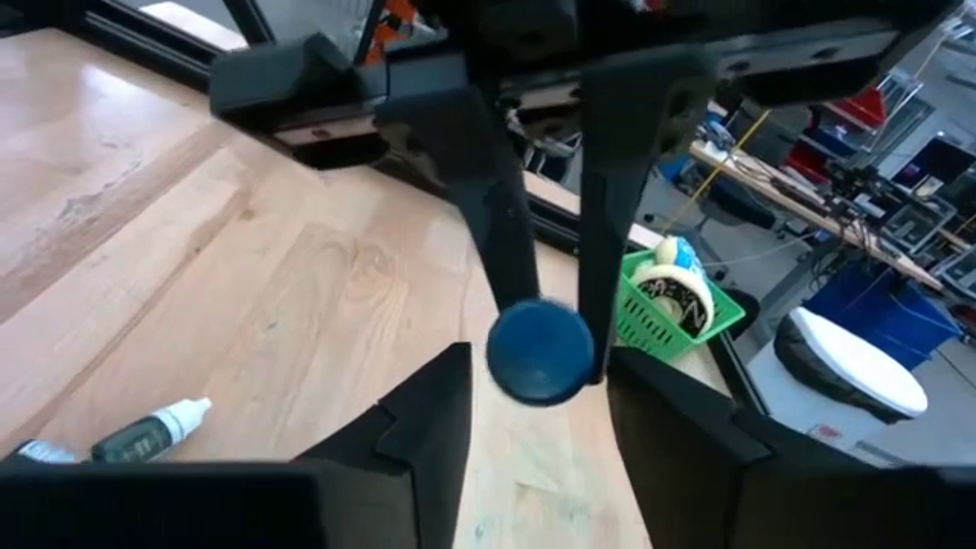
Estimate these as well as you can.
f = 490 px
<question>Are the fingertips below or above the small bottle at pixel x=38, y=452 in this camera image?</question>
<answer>above</answer>
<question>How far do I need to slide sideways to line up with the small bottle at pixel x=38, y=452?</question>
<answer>left: 18.7 centimeters</answer>
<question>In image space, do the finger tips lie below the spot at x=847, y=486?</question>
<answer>no</answer>
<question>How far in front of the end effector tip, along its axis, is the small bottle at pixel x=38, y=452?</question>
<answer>roughly 5.8 centimeters</answer>
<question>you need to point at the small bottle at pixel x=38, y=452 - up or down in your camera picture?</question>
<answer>down</answer>
